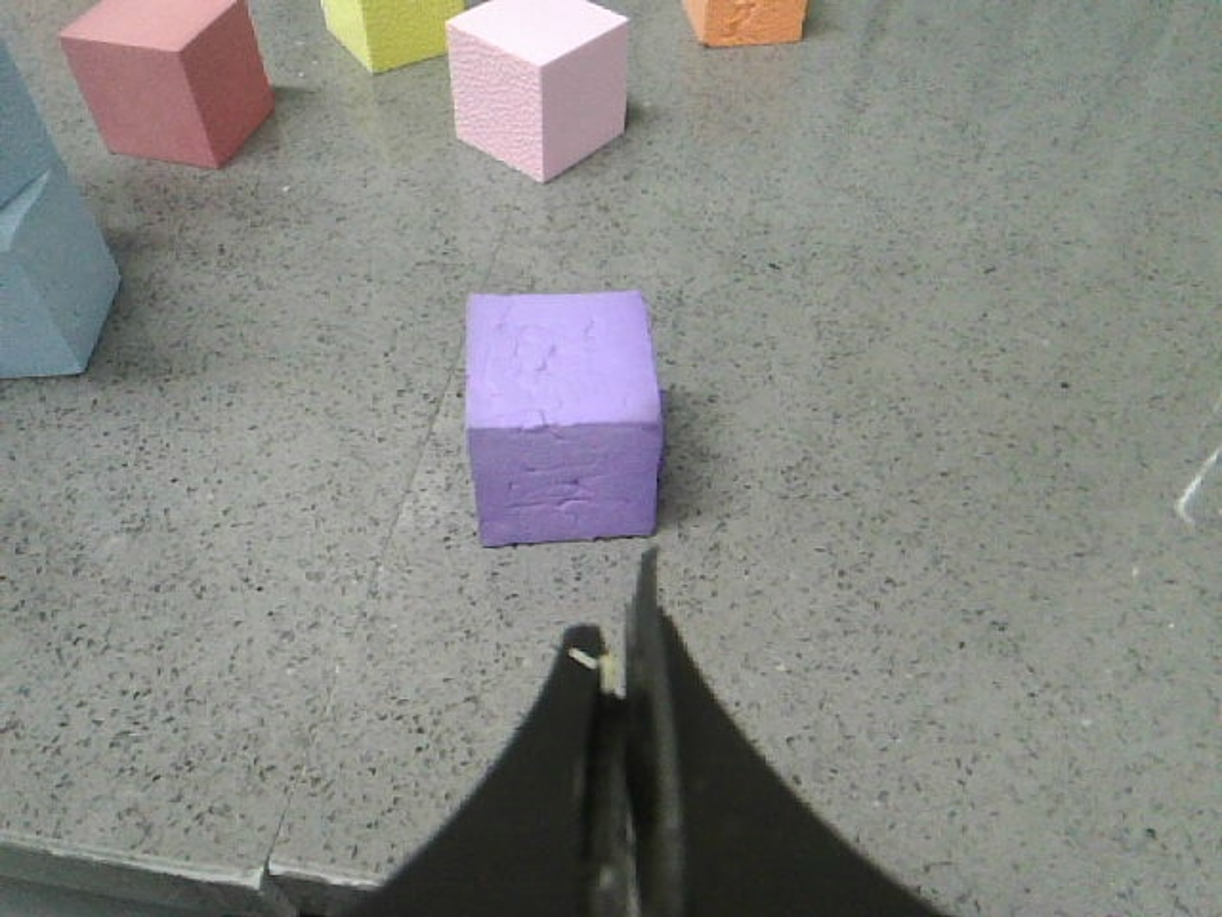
### Any idea how wide the purple cube @ (x=562, y=381) is?
5.6 centimeters

### For the purple cube @ (x=562, y=381) and the blue block @ (x=58, y=266), whose distance to the camera is larger?
the blue block

### Give me a length estimate for the purple cube @ (x=562, y=381).
8.0 centimeters

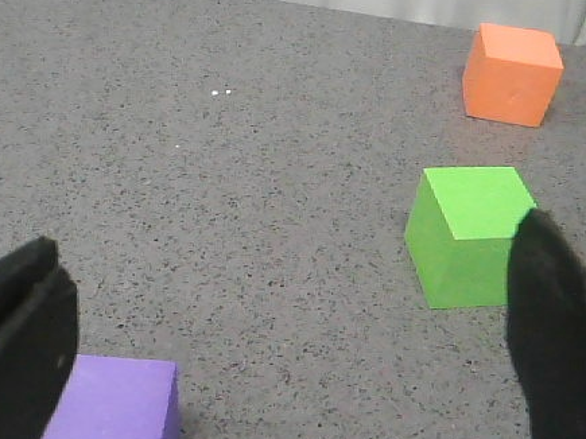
### Any idea how wide the orange cube @ (x=515, y=68) is?
7.8 centimeters

### For the green cube @ (x=466, y=213) and the orange cube @ (x=515, y=68), whose distance to the camera is larger?
the orange cube

